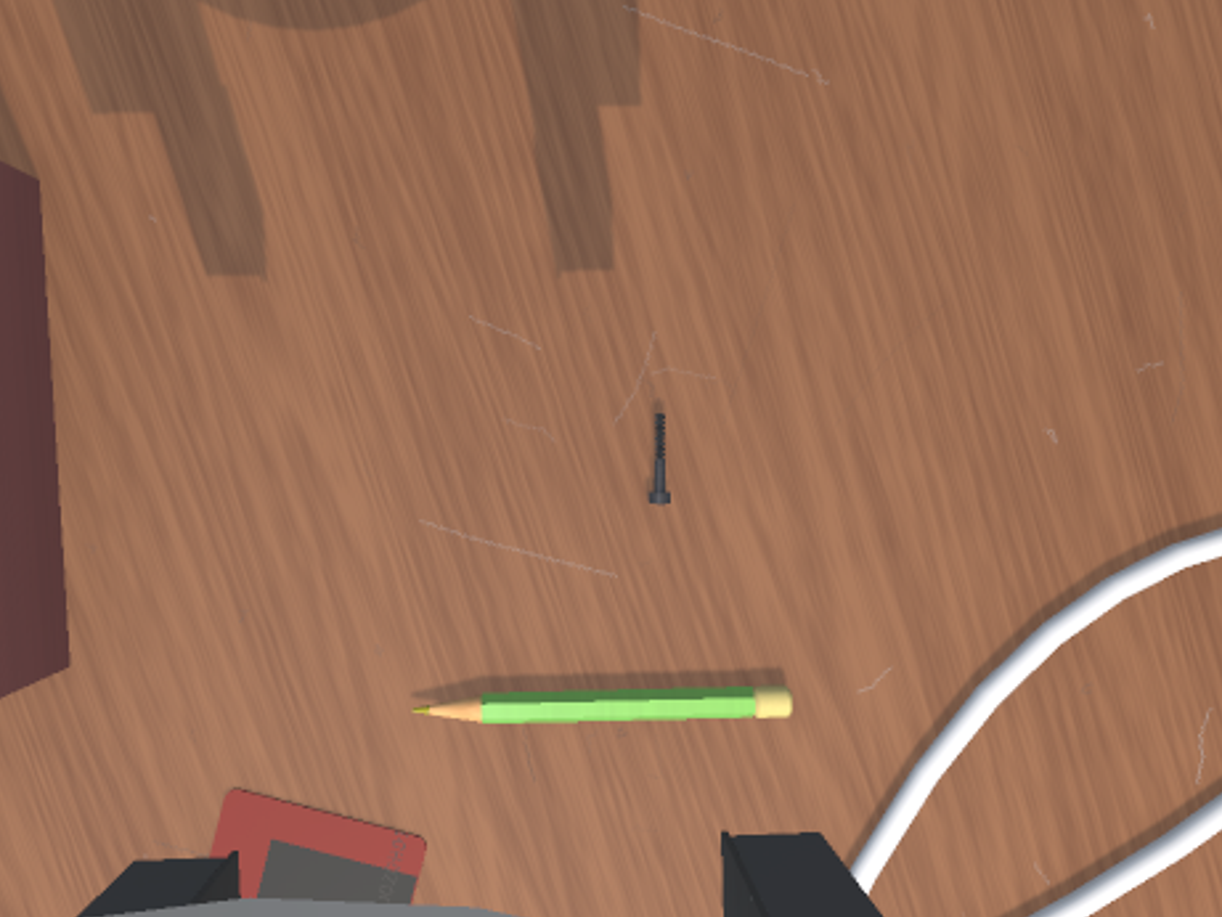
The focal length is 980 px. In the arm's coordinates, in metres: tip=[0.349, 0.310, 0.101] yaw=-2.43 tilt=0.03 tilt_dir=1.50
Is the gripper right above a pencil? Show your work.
Pencil: pixel (618, 706)
Where the gripper would land: (525, 668)
Offset right in the image ≈ 0.024 m
Offset up in the image ≈ -0.009 m
Image right, in the arm's axes = (cos(yaw), sin(yaw)) = (cos(-2.43), sin(-2.43)) = (-0.757, -0.653)
Image up, in the arm's axes = (-sin(yaw), cos(yaw)) = (0.653, -0.757)
Move = offset right * image right + offset up * image up = 0.024 * (-0.757, -0.653) + (-0.009) * (0.653, -0.757) = (-0.024, -0.009) m
Target = tip + move = (0.349, 0.310) + (-0.024, -0.009) = (0.325, 0.301) m
Length of the move = sqrt((-0.024)^2 + (-0.009)^2) = 0.026 m
Lined up (within 0.02 m)? 0.026 >= 0.02, so no
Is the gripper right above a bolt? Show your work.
Bolt: pixel (661, 465)
Where the gripper would land: (525, 668)
Offset right in the image ≈ 0.036 m
Offset up in the image ≈ 0.051 m
Image right, in the arm's axes = (cos(yaw), sin(yaw)) = (cos(-2.43), sin(-2.43)) = (-0.757, -0.653)
Image up, in the arm's axes = (-sin(yaw), cos(yaw)) = (0.653, -0.757)
Move = offset right * image right + offset up * image up = 0.036 * (-0.757, -0.653) + 0.051 * (0.653, -0.757) = (0.006, -0.062) m
Target = tip + move = (0.349, 0.310) + (0.006, -0.062) = (0.355, 0.248) m
Length of the move = sqrt(0.006^2 + (-0.062)^2) = 0.062 m
Lined up (within 0.02 m)? 0.062 >= 0.02, so no
